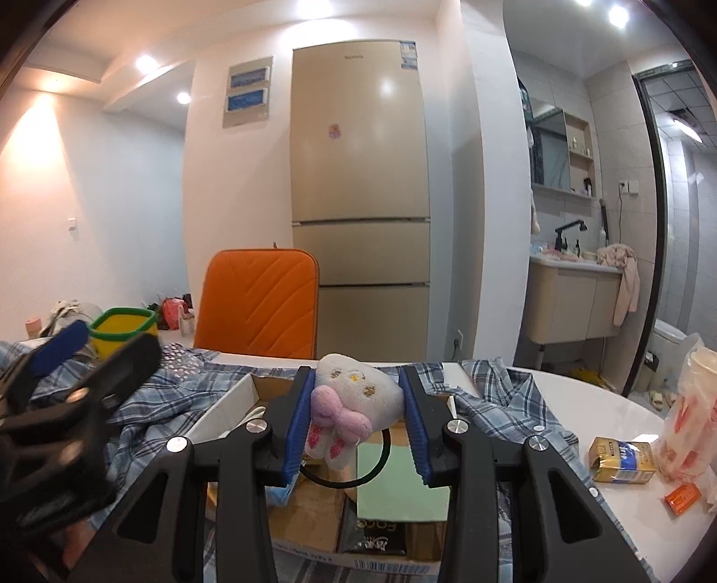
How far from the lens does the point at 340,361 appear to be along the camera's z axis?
123mm

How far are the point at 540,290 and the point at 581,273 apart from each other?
25.8cm

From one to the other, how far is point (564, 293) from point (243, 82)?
220.8cm

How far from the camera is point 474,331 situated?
117.2 centimetres

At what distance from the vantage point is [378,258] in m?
1.01

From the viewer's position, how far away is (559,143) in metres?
1.20

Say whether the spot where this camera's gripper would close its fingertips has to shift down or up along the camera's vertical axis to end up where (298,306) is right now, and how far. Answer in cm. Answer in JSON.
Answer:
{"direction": "up", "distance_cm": 2.8}

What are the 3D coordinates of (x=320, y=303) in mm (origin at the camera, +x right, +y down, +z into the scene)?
(-148, 6, 1073)

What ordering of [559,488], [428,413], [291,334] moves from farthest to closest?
[291,334], [428,413], [559,488]

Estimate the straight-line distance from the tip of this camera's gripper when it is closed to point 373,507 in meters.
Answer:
0.09

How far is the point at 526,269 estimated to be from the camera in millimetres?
1058

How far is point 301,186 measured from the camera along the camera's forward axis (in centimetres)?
95.0

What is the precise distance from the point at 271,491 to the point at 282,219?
149.6cm

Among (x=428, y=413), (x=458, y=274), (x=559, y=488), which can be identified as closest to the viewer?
(x=559, y=488)

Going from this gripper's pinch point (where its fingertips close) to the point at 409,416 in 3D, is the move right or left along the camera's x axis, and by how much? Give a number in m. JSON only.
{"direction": "right", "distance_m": 0.018}

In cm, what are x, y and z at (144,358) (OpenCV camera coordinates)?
(-8.8, 2.3, 8.6)

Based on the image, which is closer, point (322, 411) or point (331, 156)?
point (322, 411)

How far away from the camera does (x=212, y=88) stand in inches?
48.41

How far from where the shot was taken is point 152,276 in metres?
2.48

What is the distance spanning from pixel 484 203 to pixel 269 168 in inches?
45.48

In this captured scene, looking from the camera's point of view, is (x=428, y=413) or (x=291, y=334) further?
(x=291, y=334)

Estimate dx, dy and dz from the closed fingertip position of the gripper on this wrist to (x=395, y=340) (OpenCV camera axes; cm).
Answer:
(14.6, 11.7, 96.8)

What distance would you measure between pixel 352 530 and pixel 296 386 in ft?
0.45

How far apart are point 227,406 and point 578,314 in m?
1.53

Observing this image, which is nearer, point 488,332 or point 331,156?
point 331,156

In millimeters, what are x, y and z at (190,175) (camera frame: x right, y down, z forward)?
(-1097, -829, 1410)

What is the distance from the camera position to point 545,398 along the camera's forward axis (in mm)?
301
